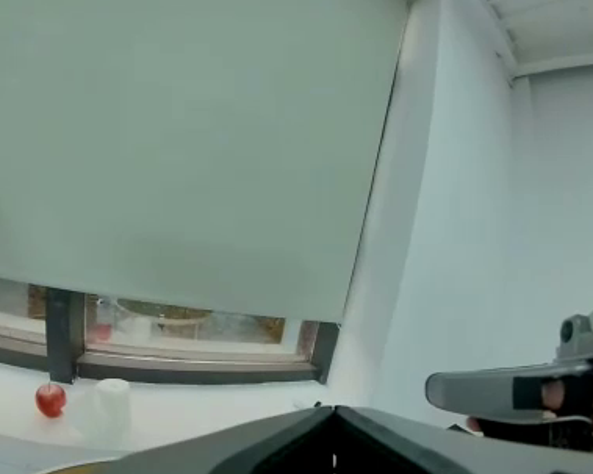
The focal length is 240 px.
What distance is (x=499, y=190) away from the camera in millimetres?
1065

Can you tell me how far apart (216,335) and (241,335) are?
0.112m

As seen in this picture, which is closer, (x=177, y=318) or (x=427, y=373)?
(x=427, y=373)

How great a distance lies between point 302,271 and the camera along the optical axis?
0.770 metres

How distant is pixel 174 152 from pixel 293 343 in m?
0.926

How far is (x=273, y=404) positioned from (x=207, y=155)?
773 millimetres

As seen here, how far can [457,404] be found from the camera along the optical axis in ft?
0.321

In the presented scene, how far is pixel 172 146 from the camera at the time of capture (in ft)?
2.016

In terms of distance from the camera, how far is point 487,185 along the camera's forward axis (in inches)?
38.74

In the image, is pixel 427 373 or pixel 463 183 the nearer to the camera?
pixel 427 373

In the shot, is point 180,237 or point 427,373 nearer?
point 180,237

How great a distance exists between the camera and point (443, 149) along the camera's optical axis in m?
0.798

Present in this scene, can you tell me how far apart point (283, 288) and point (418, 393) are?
2.298 feet

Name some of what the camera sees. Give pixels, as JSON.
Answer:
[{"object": "red apple", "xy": [50, 399]}, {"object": "white cup", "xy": [113, 402]}]

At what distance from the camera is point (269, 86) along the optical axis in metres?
0.732

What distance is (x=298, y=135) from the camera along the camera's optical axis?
773 mm

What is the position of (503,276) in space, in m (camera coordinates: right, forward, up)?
(1.241, 1.100, -0.178)

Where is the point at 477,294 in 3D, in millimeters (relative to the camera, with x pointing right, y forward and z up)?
(889, 932, -250)
